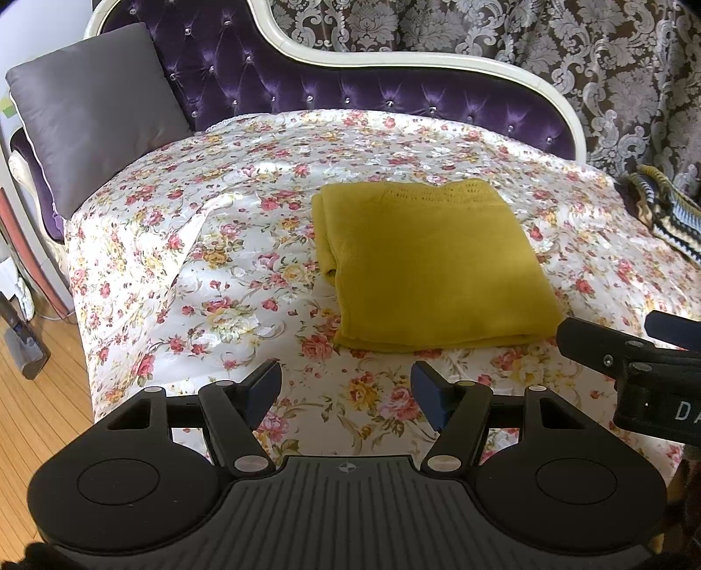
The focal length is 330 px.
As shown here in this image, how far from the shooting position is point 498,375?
0.726 feet

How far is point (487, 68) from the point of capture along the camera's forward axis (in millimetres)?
547

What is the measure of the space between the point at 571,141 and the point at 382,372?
74.5cm

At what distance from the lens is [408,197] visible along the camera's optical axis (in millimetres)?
351

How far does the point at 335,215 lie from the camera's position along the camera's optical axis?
1.093 ft

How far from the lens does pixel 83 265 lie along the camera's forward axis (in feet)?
1.41

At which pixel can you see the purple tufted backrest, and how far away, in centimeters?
(333, 83), 64.5 centimeters

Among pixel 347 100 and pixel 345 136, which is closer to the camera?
pixel 345 136

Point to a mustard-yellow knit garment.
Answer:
[432,268]

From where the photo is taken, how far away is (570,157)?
0.59m

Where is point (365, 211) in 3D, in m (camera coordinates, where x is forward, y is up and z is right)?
(0.337, 0.085, 0.022)

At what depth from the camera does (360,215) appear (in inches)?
13.06

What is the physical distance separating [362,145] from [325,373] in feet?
1.46

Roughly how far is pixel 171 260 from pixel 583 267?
0.49 m

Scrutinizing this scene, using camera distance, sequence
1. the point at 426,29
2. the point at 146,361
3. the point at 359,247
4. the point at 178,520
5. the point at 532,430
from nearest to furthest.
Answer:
the point at 178,520
the point at 532,430
the point at 146,361
the point at 359,247
the point at 426,29

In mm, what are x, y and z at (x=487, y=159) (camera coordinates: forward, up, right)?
(508, 238, 255)

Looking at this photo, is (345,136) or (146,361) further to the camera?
(345,136)

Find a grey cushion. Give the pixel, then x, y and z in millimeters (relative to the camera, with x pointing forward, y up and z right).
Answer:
[92, 114], at (397, 328, -464)

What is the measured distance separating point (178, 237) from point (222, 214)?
2.72 inches

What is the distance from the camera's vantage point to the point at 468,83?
568 millimetres
